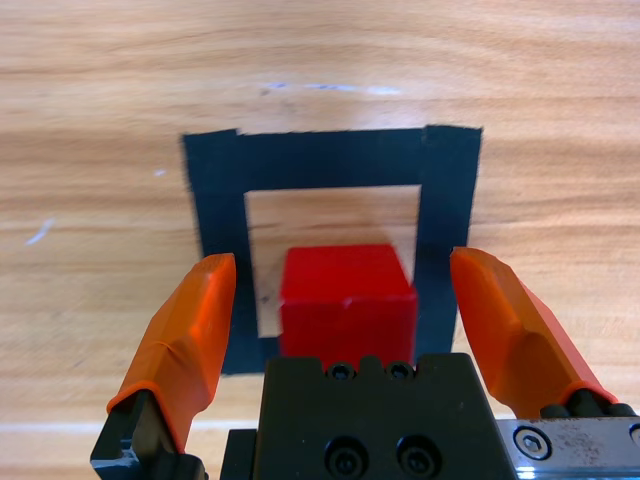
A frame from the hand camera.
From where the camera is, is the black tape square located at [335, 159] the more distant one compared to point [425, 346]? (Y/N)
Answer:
N
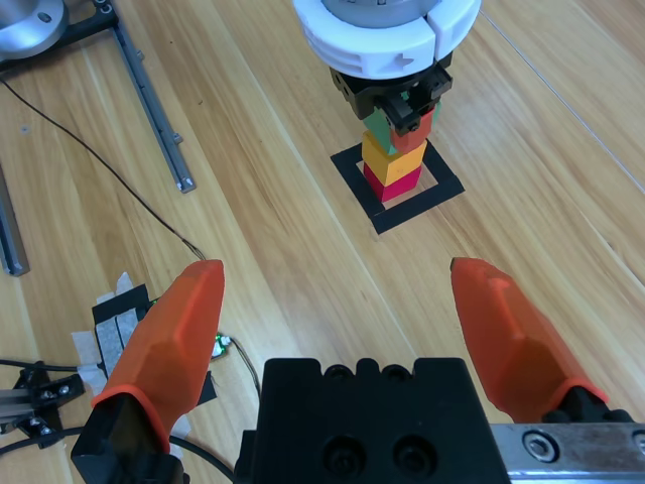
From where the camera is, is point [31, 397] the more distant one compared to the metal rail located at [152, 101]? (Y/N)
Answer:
N
